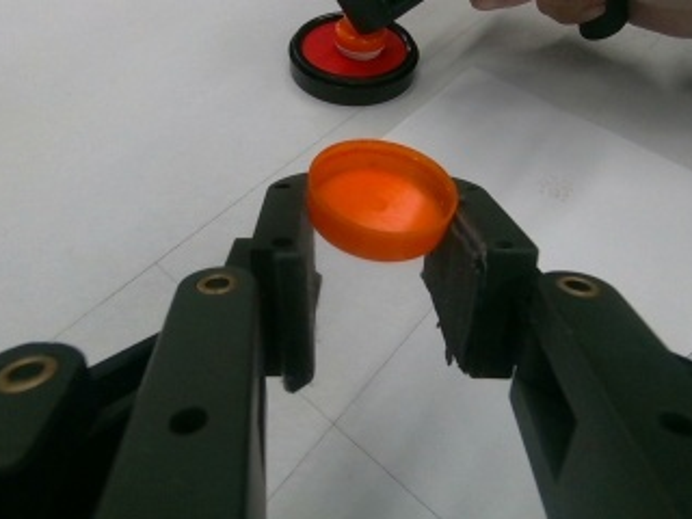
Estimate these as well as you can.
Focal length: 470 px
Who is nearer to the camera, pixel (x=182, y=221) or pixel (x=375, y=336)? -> Pixel (x=375, y=336)
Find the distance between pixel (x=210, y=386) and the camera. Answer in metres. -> 0.058 meters
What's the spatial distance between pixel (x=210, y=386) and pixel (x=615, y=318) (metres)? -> 0.060 meters
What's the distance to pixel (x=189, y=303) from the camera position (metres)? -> 0.073 meters
